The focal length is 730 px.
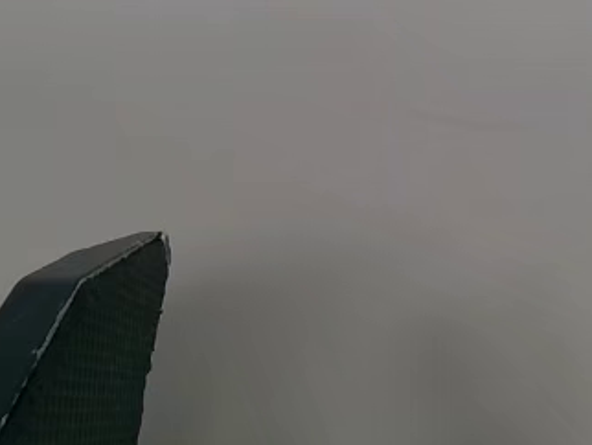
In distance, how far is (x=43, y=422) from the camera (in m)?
0.067

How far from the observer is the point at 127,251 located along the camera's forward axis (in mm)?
92

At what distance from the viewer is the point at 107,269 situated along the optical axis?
0.274 feet

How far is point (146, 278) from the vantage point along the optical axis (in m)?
0.097

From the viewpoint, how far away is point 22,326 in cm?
7.1

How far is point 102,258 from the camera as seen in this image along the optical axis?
8.8cm
